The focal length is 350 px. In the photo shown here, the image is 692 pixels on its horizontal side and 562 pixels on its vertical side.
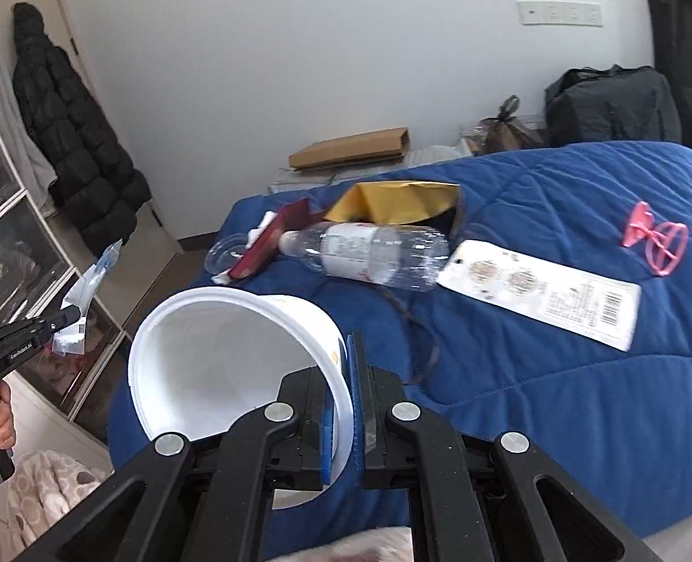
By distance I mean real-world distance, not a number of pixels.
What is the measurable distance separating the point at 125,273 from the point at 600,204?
1.855 meters

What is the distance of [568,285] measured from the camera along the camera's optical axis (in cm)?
27.6

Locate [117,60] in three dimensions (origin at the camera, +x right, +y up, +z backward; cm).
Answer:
(-108.9, 103.6, -113.8)

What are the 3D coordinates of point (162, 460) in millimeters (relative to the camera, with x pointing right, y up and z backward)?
(-39, -39, -60)

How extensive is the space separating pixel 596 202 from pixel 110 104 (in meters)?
1.968

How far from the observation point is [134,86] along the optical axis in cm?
123.3

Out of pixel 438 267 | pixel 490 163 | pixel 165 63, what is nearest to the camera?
pixel 438 267

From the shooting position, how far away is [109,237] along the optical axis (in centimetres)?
118.7

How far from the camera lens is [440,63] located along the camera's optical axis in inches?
39.60

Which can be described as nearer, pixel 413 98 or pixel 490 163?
pixel 490 163

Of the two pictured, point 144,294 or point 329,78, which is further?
point 144,294

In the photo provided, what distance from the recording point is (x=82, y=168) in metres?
1.029

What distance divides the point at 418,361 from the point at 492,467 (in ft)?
0.737

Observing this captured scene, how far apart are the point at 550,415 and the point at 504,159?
13.99 inches

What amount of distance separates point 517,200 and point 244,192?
1.413 m

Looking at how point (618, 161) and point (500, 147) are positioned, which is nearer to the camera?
point (618, 161)

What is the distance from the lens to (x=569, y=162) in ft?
1.244

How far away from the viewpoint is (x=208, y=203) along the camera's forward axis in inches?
65.10

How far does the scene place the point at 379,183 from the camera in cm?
34.1

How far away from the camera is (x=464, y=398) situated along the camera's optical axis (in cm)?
25.4

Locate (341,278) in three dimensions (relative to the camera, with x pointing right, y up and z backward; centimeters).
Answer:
(-0.5, 0.3, -38.3)

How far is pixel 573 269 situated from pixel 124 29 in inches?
71.69

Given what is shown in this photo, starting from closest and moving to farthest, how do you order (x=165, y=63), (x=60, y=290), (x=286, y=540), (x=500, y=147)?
(x=286, y=540)
(x=60, y=290)
(x=500, y=147)
(x=165, y=63)
